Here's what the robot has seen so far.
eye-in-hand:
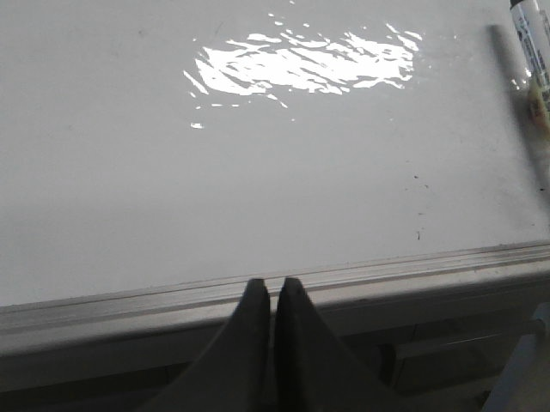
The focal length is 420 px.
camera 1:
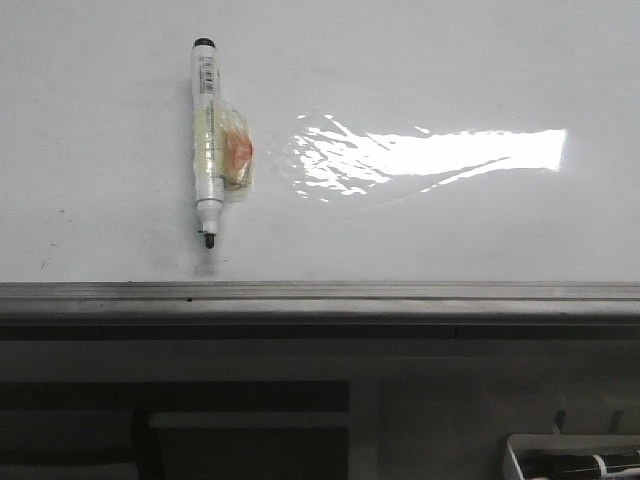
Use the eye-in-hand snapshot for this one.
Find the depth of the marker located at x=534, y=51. The marker located at x=534, y=51 sits about 23.9cm away.
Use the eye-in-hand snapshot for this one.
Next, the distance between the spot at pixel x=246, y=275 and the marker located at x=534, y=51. Straight line: 20.2cm.
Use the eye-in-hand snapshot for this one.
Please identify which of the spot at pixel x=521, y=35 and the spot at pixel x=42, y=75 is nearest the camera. Closer: the spot at pixel x=42, y=75
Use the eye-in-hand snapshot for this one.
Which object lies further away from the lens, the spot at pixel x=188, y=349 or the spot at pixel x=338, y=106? The spot at pixel x=338, y=106 is the farther one.
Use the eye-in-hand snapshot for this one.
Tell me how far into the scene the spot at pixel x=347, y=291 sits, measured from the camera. Roughly 20.0cm.
